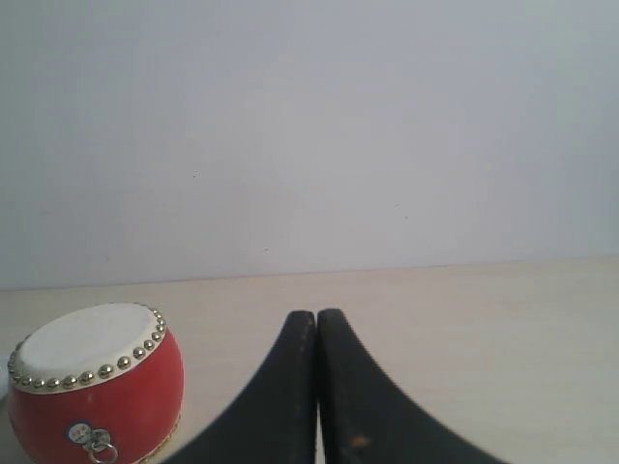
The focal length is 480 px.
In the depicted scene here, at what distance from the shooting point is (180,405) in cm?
42.3

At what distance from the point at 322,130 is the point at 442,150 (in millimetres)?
162

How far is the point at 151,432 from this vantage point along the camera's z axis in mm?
382

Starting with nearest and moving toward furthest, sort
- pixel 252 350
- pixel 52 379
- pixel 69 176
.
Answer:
pixel 52 379, pixel 252 350, pixel 69 176

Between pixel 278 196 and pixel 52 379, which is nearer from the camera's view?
pixel 52 379

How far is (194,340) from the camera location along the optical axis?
1.846ft

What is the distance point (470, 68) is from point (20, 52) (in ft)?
1.879

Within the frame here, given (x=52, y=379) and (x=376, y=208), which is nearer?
(x=52, y=379)

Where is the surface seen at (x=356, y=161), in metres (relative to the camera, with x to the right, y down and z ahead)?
(0.066, -0.070, 0.648)

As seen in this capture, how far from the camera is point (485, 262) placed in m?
0.694

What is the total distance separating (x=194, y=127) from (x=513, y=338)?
465 millimetres

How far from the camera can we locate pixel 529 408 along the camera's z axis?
0.416m

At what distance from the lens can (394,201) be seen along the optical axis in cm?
66.5

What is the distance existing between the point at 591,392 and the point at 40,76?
28.25 inches

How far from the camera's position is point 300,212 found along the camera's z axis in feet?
2.218

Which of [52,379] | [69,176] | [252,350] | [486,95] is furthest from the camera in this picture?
[69,176]

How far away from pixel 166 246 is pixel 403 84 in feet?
1.328

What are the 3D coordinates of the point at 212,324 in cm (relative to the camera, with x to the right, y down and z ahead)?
(-11.9, 13.8, 59.3)

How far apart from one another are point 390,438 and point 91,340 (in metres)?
0.373

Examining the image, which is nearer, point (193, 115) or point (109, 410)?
point (109, 410)

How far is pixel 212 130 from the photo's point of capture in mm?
641

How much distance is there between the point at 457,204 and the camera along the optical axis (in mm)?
663

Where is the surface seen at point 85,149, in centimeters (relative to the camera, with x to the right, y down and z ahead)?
(-30.5, -8.8, 65.9)
